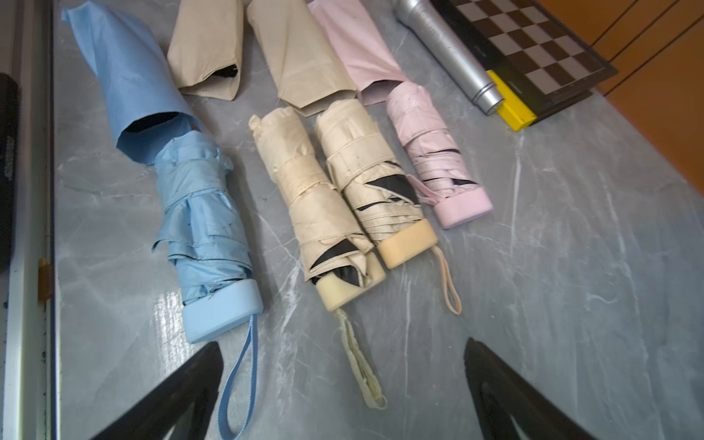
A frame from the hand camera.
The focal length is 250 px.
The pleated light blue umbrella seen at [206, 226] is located 14.4 cm from the end effector's fingertips.
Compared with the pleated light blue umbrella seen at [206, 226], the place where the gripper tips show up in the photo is lower.
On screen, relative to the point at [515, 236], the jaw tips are lower.
